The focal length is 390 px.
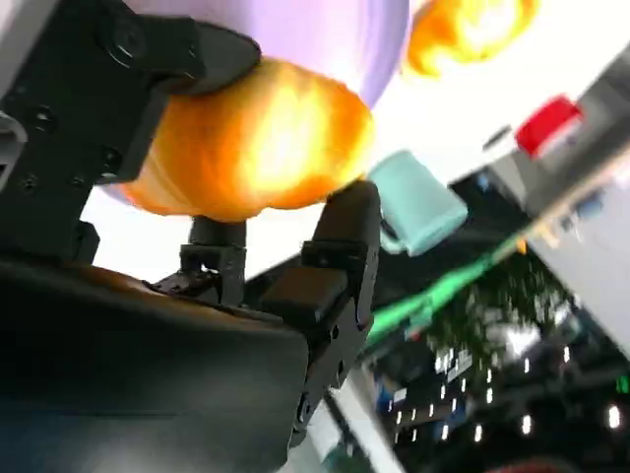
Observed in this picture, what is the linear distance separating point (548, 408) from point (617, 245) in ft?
9.35

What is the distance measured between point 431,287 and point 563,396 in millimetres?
3997

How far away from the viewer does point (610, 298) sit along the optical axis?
2.08 meters

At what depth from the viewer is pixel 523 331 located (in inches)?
156.04

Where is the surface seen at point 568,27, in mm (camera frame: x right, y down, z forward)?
(265, -223, 400)

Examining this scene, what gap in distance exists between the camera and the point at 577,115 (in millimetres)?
572

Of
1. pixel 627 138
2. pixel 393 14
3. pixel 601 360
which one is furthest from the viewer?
pixel 601 360

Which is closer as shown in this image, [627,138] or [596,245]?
[627,138]

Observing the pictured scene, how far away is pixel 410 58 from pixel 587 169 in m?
1.94

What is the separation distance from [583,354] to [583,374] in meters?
0.20

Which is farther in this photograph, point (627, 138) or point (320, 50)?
point (627, 138)

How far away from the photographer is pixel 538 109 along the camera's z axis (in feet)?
1.89

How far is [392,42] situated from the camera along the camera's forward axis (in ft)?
0.76

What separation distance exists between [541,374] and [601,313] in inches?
87.82

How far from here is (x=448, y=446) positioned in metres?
4.01

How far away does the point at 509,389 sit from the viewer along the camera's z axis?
13.849ft

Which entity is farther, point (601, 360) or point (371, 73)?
point (601, 360)

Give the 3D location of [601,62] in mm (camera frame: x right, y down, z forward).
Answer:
(416, -258, 554)

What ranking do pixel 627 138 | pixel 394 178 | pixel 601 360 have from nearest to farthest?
pixel 394 178, pixel 627 138, pixel 601 360

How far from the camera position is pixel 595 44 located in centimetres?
48.3

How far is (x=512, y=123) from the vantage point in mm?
565

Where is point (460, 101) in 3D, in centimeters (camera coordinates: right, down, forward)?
(15.4, -14.7, 40.7)

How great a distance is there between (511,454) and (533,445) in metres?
0.25
